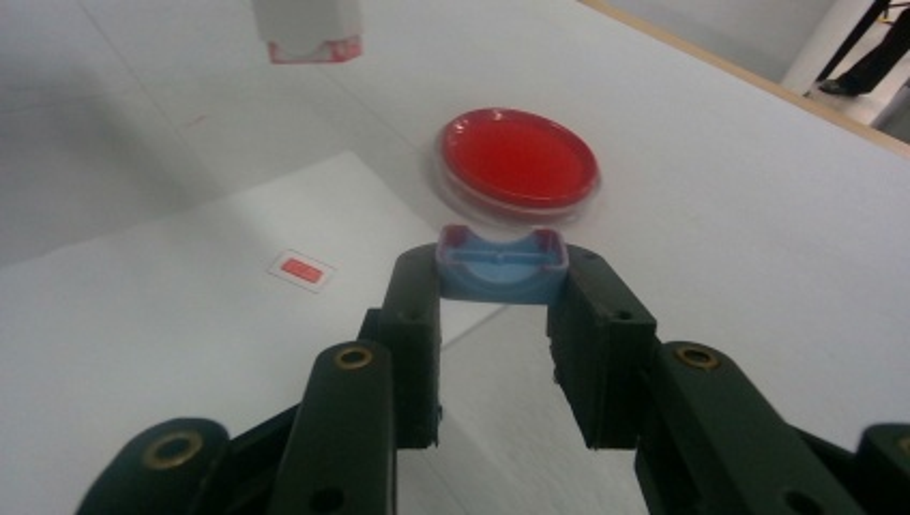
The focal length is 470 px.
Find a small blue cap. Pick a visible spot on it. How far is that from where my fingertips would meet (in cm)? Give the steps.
Where the fingertips would meet: pixel (491, 284), depth ≈ 11.2 cm
Small blue cap: pixel (498, 265), depth ≈ 8.3 cm
Ahead = object depth - fingertip depth = 8.3 - 11.2 = -2.9 cm
Right of the fingertips ≈ -0.1 cm
Down from the fingertips ≈ -0.5 cm
Distance = √(ahead² + right² + down²) = √((-2.9)² + (-0.1)² + (-0.5)²) = 2.9 cm
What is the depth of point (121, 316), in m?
0.147
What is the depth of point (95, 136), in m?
0.204
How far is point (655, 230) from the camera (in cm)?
22.0
